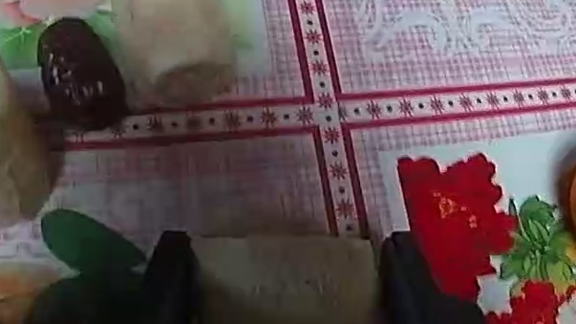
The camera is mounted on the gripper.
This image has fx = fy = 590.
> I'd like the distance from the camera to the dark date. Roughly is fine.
The depth of the dark date is 123 mm.
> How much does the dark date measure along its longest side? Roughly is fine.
At its longest, the dark date measures roughly 26 mm.
